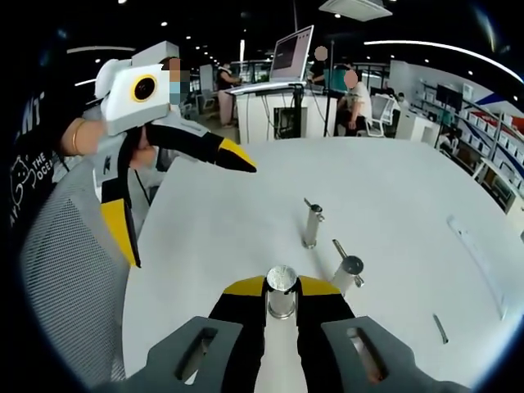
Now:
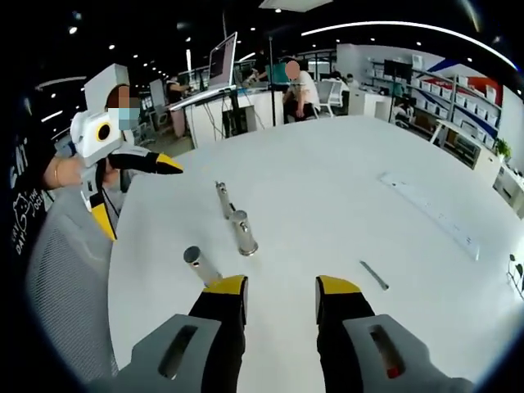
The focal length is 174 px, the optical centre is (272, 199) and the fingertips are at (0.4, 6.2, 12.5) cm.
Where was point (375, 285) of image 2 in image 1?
[438, 337]
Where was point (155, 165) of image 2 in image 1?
[216, 153]
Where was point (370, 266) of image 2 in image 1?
[439, 320]
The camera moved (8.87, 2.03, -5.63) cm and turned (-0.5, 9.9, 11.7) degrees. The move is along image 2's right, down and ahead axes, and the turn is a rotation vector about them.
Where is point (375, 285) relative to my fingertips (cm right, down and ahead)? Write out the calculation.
Match in image 1: (438, 337)
Lens distortion: too large to triangulate
Estimated depth ≈ 16.5 cm
Right of the camera ≈ 12.5 cm
Down from the camera ≈ 10.3 cm
Offset = (right, down, depth) - fingertips = (12.5, 10.3, 16.5) - (0.4, 6.2, 12.5) = (12.1, 4.1, 4.0) cm
Between the fingers? no
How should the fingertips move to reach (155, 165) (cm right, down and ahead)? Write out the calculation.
Match in image 1: (216, 153)
Lens distortion: too large to triangulate
Estimated depth ≈ 21.8 cm
Right of the camera ≈ -17.9 cm
Down from the camera ≈ -5.2 cm
Offset = (right, down, depth) - fingertips = (-17.9, -5.2, 21.8) - (0.4, 6.2, 12.5) = (-18.3, -11.4, 9.3) cm
Between the fingers? no
